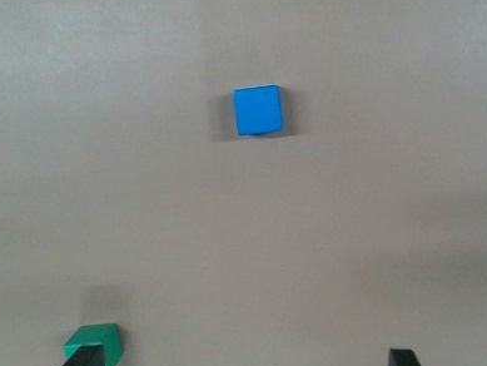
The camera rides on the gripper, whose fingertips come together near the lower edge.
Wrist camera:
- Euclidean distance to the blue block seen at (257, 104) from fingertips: 38.7 centimeters
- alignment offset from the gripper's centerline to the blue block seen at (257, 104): left 1.4 centimeters; up 10.4 centimeters
